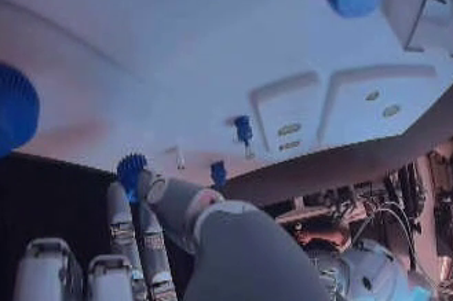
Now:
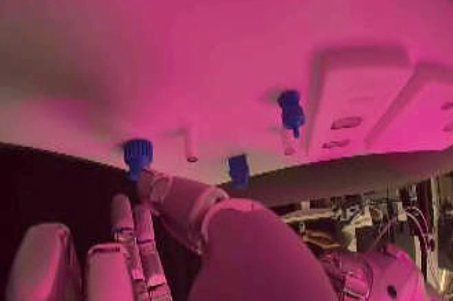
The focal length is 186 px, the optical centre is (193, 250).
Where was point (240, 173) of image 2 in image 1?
[219, 177]
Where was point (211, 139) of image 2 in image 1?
[193, 152]
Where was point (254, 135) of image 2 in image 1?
[224, 146]
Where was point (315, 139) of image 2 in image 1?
[271, 144]
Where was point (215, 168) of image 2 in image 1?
[200, 173]
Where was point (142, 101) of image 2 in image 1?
[145, 132]
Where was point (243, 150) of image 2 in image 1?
[219, 157]
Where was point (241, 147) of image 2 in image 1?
[216, 155]
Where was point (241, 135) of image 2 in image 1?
[215, 147]
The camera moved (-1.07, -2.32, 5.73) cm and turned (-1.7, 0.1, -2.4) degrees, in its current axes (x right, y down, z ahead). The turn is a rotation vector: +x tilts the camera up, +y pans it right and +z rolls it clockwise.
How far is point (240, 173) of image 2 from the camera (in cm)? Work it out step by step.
Match in image 1: (219, 177)
Lens distortion: too large to triangulate
Depth ~ 17.4 cm
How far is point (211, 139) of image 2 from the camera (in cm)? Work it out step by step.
Match in image 1: (193, 152)
Lens distortion: too large to triangulate
Depth ~ 13.7 cm
